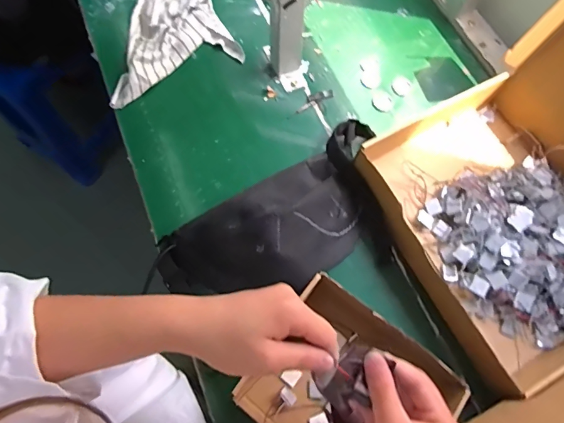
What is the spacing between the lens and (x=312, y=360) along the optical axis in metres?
0.316

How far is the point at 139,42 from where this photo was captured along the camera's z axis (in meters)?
0.708

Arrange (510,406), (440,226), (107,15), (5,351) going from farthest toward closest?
(107,15) > (440,226) > (510,406) > (5,351)

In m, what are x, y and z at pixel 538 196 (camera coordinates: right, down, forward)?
(0.366, -0.023, 0.607)

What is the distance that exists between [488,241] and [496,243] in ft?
0.033

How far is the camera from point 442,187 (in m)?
0.636

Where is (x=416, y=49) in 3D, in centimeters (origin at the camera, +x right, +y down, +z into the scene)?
(24.5, -29.5, 75.0)

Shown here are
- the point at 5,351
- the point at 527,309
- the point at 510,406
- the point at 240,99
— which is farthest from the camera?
the point at 240,99

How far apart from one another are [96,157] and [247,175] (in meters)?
1.060

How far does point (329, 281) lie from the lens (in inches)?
20.81

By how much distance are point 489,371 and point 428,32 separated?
1.889 feet

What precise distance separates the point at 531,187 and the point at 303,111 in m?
0.356

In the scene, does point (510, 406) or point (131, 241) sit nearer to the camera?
point (510, 406)

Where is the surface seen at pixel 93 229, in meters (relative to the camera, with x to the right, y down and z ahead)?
(-0.723, 0.065, 1.631)

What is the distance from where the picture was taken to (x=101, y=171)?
155.1 centimetres

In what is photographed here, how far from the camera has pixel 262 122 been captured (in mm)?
680

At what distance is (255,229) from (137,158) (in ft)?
0.810

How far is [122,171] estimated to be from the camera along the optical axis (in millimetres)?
1571

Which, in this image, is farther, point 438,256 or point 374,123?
point 374,123

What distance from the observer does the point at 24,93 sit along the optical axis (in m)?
1.200

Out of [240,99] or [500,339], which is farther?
[240,99]

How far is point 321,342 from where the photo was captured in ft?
1.044

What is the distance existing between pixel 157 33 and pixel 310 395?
2.009ft
